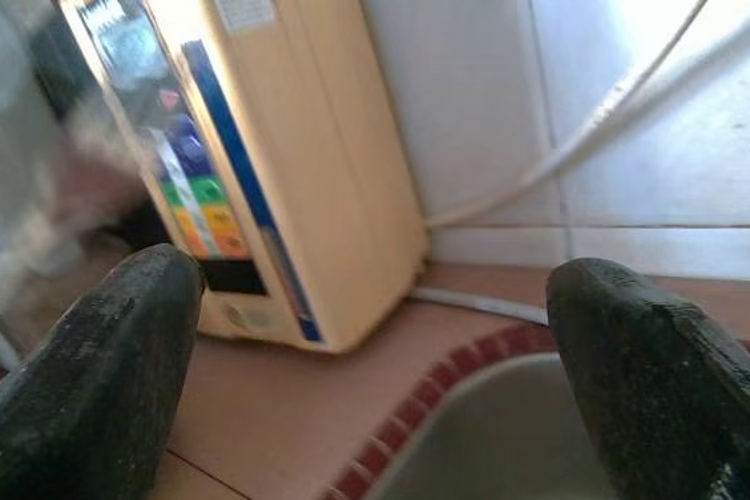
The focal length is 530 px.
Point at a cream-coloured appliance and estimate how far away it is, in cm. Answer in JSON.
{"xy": [228, 48], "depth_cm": 30.2}
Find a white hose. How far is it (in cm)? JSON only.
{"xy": [637, 76], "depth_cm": 31.5}
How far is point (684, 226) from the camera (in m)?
0.34
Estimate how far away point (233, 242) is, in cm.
37.4
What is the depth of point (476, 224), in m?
0.44
